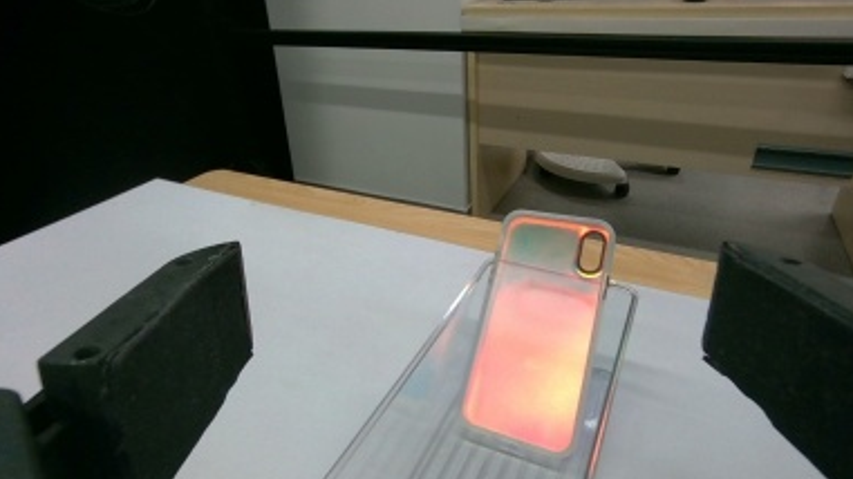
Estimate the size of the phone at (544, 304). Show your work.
Physical span ~ 14.8 cm
Edge pixels: (512, 449), (564, 217)
Span in the image = sqrt((564 - 512)**2 + (449 - 217)**2) = 238 px
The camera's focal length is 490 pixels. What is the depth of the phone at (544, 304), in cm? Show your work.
Depth = focal length * physical span / span in the image = 490 * 14.8 / 238 = 30.5 cm
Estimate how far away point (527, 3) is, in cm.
139.1
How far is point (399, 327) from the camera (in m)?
0.39
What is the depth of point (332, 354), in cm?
36.6
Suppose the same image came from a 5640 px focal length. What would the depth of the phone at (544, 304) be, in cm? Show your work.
Depth = focal length * physical span / span in the image = 5640 * 14.8 / 238 = 350.7 cm
